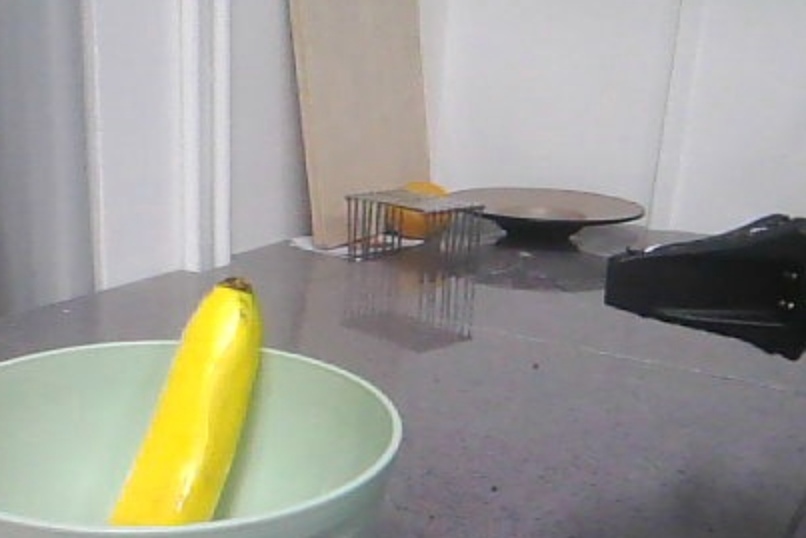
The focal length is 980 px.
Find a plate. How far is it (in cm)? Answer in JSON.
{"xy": [557, 213], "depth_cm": 123.4}
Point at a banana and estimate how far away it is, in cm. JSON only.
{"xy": [183, 463], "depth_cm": 44.1}
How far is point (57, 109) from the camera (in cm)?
85.4
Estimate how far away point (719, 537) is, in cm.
53.8
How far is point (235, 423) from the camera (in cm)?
46.1
